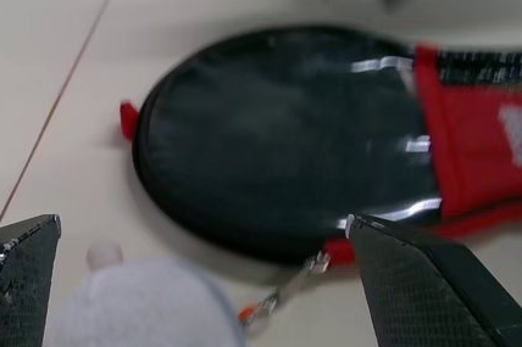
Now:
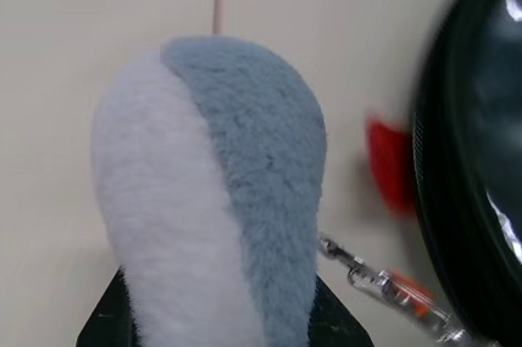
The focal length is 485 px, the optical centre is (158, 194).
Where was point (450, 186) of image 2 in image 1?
[141, 128]
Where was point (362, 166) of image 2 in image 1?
[116, 123]
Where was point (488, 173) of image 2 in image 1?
[155, 125]
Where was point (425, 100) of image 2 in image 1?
[146, 100]
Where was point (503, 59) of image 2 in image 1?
[177, 91]
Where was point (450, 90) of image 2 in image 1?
[155, 97]
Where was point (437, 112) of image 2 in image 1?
[147, 104]
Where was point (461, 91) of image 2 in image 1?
[158, 99]
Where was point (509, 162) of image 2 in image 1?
[163, 123]
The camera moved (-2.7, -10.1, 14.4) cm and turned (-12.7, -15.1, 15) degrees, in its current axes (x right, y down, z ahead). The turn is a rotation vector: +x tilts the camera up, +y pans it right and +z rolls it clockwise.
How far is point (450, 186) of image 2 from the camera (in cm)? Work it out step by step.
In image 1: (141, 128)
Lens distortion: small
Without the rotation = (141, 128) rotated by (12.7, 15.1, -15) degrees = (239, 1)
Disparity in x = 239 − 450 = -211 px
Pixels from centre = 239 − 158 = 81 px
Depth = (focal length × move right − pixels from centre × move ahead) / disparity = (485 × (-2.7) − 81 × 14.4) / (-211) = (-1309.5 − 1166.4) / (-211) = -2475.9 / (-211) = 11.7 cm
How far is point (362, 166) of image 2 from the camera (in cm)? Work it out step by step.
In image 1: (116, 123)
Lens distortion: small
Without the rotation = (116, 123) rotated by (12.7, 15.1, -15) degrees = (212, 4)
Disparity in y = 4 − 166 = -162 px
Pixels from centre = 4 − 194 = -190 px
Depth = (focal length × move down − pixels from centre × move ahead) / disparity = (485 × (-10.1) − (-190) × 14.4) / (-162) = (-4898.5 − (-2736)) / (-162) = -2162.5 / (-162) = 13.3 cm
